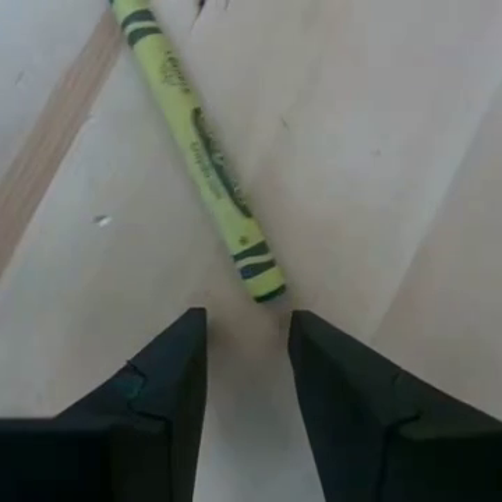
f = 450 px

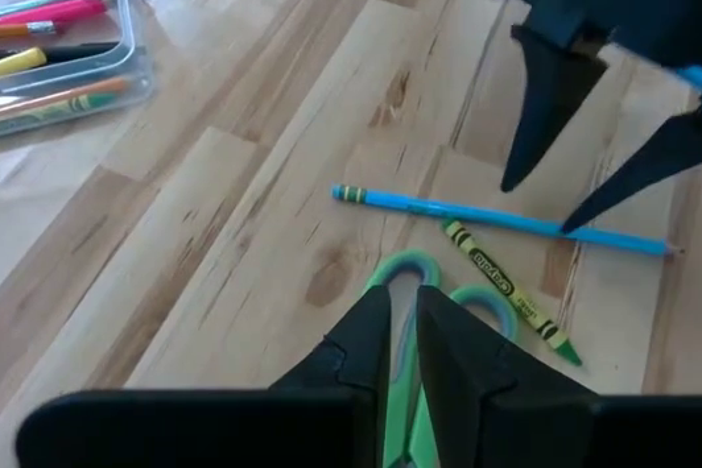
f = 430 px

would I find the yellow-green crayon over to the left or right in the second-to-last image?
left
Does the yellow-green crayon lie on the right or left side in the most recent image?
right
